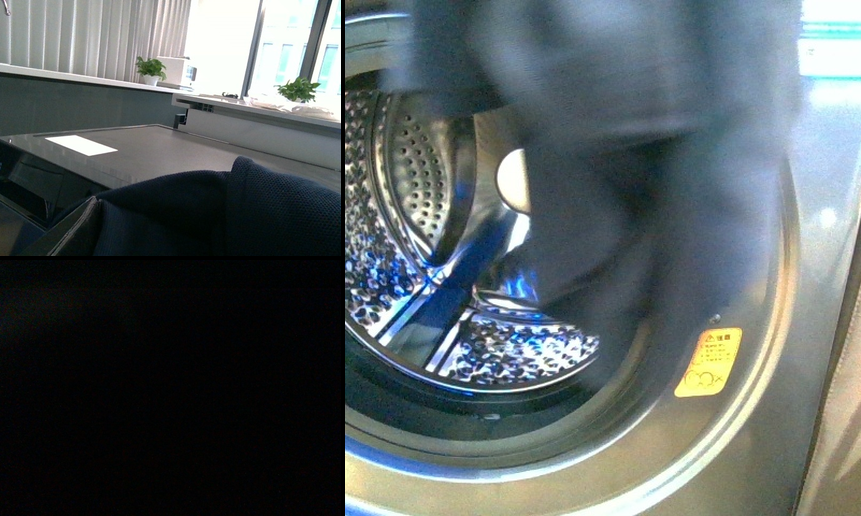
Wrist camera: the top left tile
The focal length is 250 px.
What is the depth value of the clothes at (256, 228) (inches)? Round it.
3

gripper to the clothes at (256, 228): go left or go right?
right

